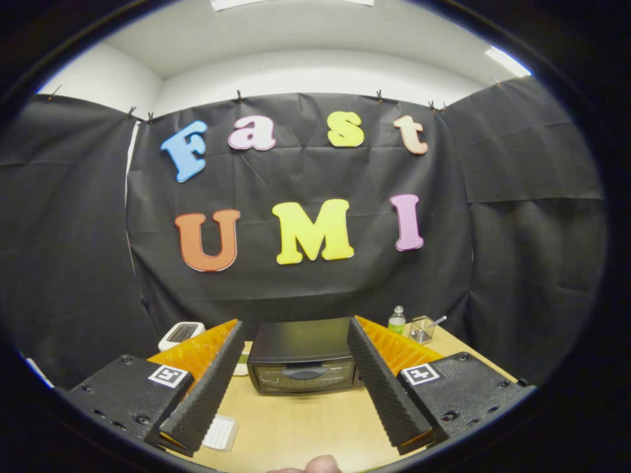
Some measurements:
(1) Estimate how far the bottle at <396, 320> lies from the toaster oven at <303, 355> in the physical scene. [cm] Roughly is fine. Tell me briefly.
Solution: It comes to 37 centimeters.
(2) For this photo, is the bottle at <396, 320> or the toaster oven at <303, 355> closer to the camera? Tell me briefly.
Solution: The toaster oven, it seems.
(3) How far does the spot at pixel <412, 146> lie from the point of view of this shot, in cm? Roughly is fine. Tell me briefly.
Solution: I'd say 106 centimeters.
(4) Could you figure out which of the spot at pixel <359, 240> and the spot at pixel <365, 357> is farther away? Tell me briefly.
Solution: The spot at pixel <359, 240> is further away.
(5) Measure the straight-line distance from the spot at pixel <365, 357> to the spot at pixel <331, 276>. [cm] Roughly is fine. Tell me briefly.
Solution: About 88 centimeters apart.
